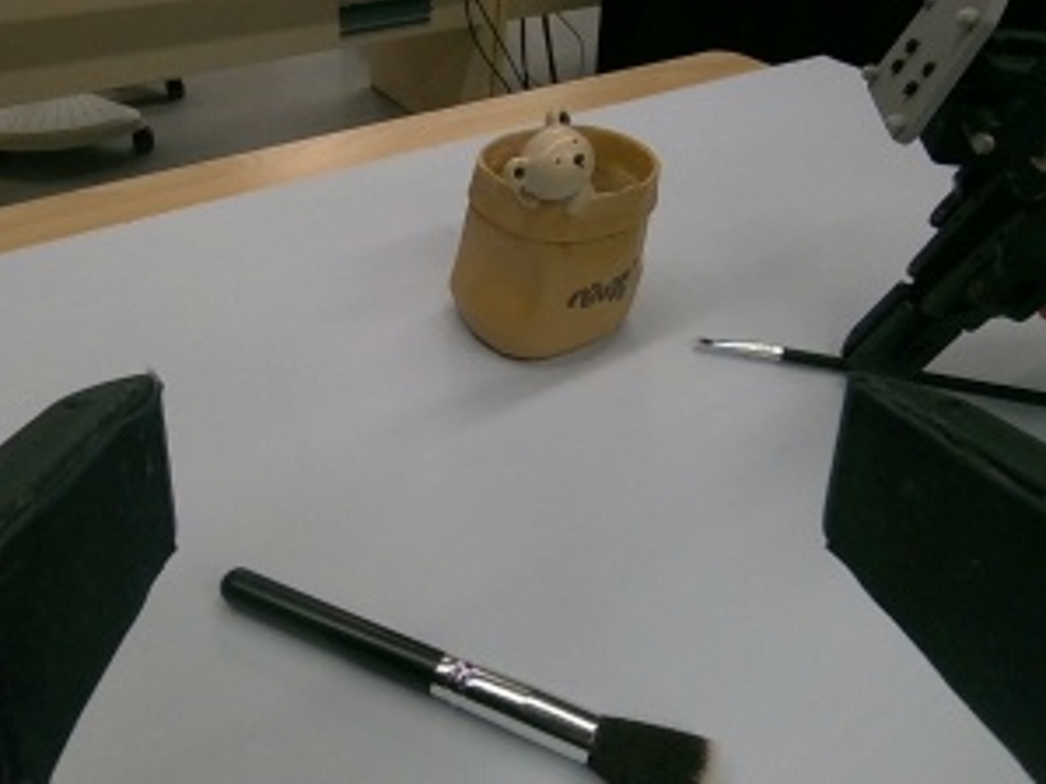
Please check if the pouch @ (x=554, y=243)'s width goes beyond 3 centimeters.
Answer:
yes
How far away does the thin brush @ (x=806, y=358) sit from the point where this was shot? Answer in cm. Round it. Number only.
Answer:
33
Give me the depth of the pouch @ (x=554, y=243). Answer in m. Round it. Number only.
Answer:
0.30
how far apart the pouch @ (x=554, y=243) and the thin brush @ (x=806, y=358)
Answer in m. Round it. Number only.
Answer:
0.13
